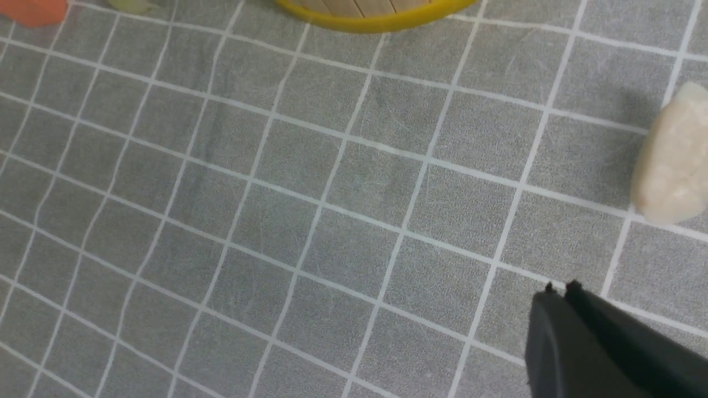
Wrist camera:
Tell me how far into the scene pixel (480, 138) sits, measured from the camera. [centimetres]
about 25.5 centimetres
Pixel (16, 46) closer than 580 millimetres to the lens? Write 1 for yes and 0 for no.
1
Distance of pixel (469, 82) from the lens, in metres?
about 0.261 metres
